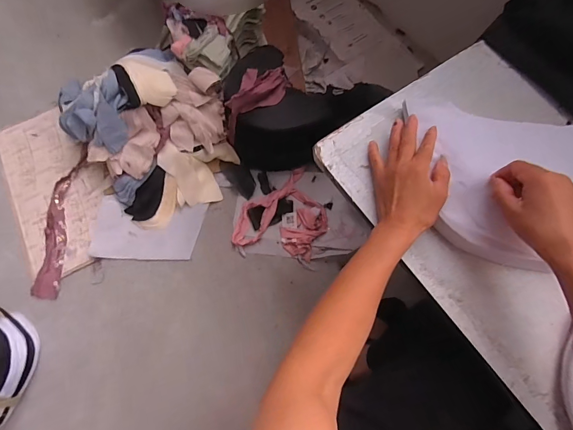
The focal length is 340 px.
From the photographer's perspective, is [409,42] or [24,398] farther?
[409,42]

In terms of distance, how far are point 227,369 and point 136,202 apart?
1.553 feet

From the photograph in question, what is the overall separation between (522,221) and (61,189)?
104.0cm

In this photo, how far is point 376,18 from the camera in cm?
113.7

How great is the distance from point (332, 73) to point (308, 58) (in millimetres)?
90

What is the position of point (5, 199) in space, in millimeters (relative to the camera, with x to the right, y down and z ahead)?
(-770, -43, 946)

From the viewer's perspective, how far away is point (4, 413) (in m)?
0.712

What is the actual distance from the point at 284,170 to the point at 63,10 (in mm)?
999

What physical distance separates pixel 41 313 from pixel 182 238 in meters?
0.370

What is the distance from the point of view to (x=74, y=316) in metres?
0.830

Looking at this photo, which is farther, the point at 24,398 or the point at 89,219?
the point at 89,219

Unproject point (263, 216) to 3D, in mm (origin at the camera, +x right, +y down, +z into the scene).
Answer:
(-59, 3, 887)

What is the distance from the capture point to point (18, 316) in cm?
80.5

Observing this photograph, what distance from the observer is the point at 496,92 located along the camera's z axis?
49.7cm

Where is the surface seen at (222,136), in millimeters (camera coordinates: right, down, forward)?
(-166, -202, 892)

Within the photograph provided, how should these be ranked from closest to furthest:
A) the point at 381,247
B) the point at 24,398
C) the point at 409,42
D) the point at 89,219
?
the point at 381,247 < the point at 24,398 < the point at 89,219 < the point at 409,42

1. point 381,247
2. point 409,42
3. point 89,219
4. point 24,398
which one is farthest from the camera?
point 409,42

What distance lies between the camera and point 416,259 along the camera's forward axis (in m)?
0.424

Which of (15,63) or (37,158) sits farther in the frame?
(15,63)

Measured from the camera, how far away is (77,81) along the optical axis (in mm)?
1022

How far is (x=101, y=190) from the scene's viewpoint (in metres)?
0.945

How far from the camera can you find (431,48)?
1058 millimetres

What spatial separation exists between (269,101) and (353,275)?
54.4 cm
